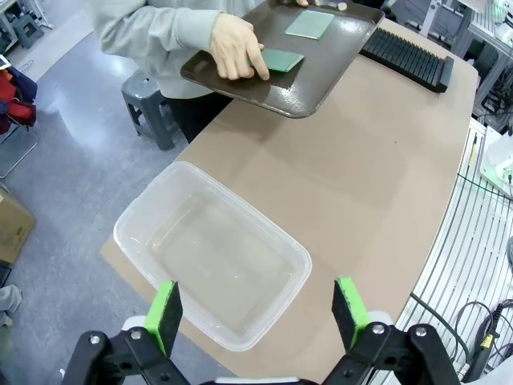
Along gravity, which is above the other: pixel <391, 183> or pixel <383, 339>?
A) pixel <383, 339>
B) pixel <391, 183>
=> A) pixel <383, 339>
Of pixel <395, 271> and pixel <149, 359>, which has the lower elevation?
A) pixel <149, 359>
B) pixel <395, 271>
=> B) pixel <395, 271>
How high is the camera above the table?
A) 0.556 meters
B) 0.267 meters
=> A) 0.556 meters
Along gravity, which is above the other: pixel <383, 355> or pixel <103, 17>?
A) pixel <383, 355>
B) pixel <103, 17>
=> A) pixel <383, 355>
